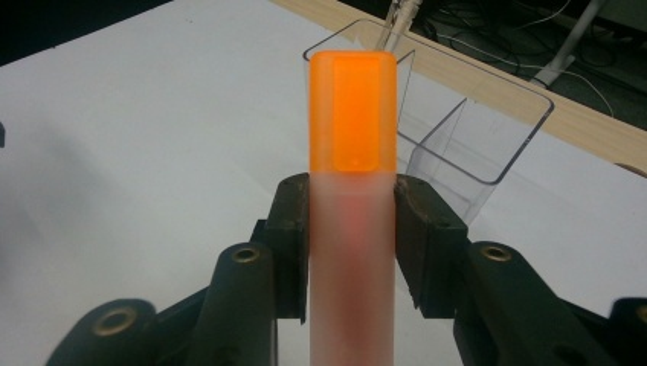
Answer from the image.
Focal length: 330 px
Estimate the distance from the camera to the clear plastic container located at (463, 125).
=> 21.3 centimetres
